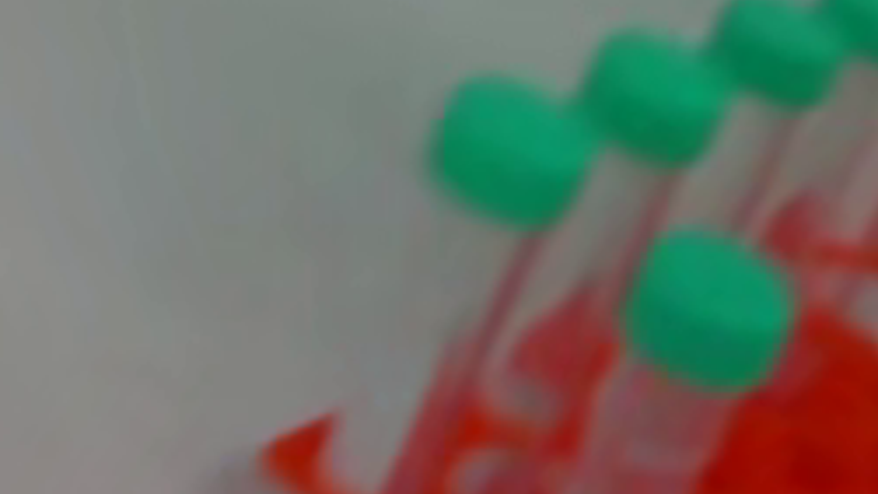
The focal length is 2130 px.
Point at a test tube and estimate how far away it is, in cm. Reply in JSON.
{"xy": [711, 306], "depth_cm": 25.0}
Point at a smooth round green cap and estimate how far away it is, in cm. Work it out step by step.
Location: (508, 152)
Edge pixels: (437, 123), (580, 181)
Size in pixels = sqrt((580 - 437)**2 + (181 - 123)**2) = 154 px
Physical size ~ 1.9 cm
Distance from the camera = focal length * physical size / size in pixels = 2130 * 1.9 / 154 = 26.3 cm
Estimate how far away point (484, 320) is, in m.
0.281
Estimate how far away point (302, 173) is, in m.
0.451
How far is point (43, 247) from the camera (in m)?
0.395
